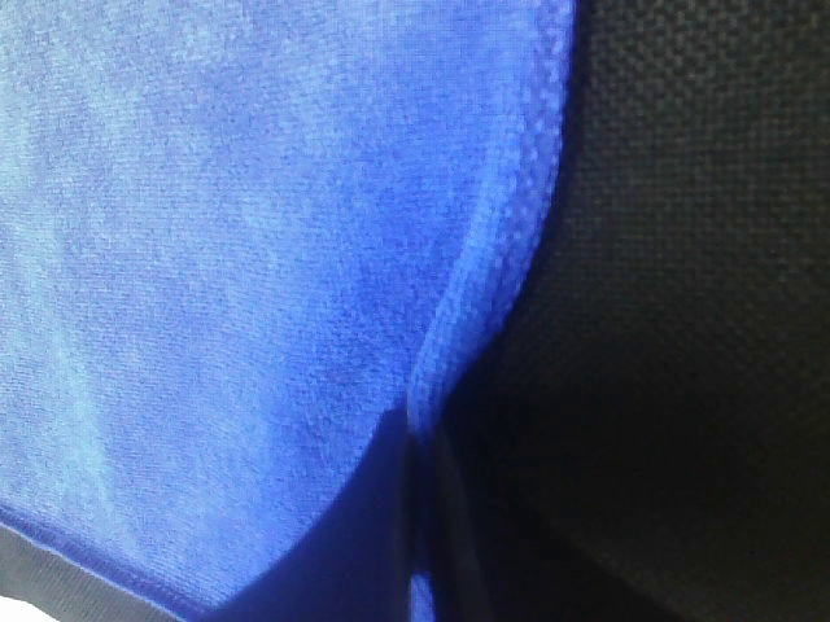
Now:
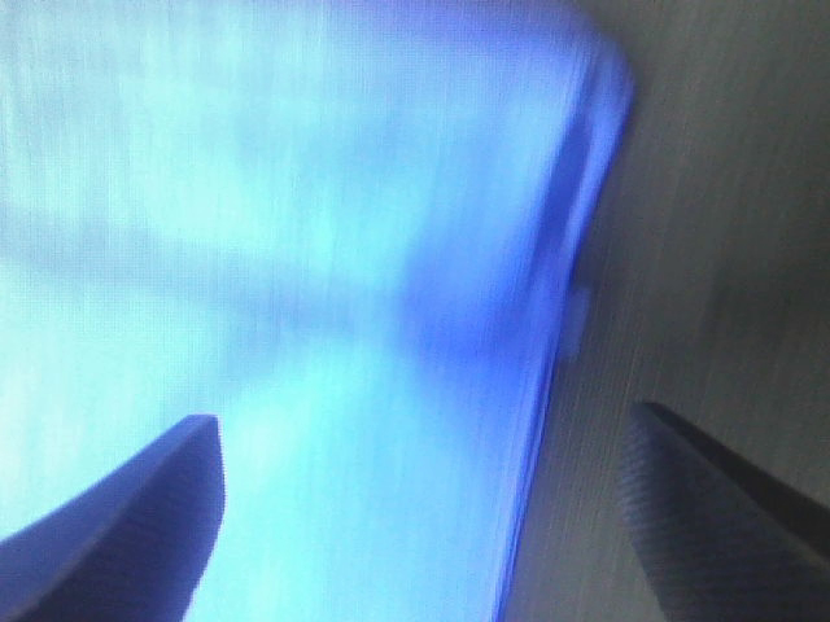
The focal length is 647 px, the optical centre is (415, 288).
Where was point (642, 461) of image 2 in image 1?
on the gripper
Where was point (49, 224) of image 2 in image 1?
out of view
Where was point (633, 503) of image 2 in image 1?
on the gripper
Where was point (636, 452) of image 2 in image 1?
on the gripper
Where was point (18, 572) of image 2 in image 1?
on the gripper
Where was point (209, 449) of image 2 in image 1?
on the gripper
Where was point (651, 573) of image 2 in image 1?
on the gripper
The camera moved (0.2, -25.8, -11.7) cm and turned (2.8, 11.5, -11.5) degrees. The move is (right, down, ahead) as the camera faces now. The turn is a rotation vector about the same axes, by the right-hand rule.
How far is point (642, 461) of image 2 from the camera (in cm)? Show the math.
Same point in image 1: it moves with the camera, so can't triangulate
Depth by eye ~ 10.9 cm
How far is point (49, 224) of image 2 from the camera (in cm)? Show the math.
Same point in image 1: out of view, so can't triangulate
Depth by eye ~ 20.6 cm
